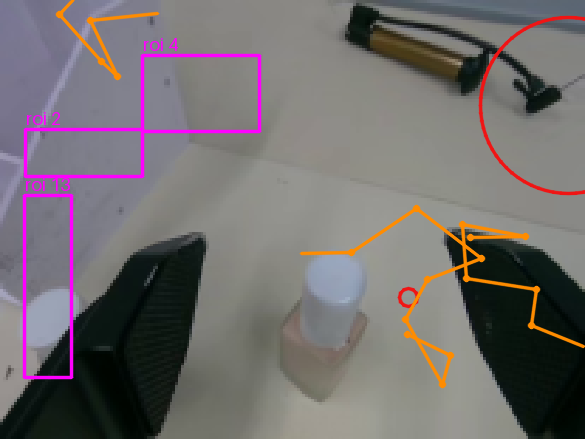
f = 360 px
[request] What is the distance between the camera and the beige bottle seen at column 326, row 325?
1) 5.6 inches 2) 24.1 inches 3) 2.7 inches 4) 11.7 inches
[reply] 1
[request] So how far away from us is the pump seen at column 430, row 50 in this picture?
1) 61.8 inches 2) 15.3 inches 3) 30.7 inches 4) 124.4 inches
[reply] 2
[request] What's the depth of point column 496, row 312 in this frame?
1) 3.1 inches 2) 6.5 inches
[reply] 1
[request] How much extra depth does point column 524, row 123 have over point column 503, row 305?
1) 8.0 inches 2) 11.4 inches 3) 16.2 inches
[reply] 2
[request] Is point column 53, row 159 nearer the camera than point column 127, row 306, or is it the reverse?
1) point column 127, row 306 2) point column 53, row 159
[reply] 1
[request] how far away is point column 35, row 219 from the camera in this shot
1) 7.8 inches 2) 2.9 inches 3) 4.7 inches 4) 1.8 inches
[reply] 1
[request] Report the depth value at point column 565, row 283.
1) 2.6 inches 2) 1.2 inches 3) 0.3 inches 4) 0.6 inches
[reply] 1
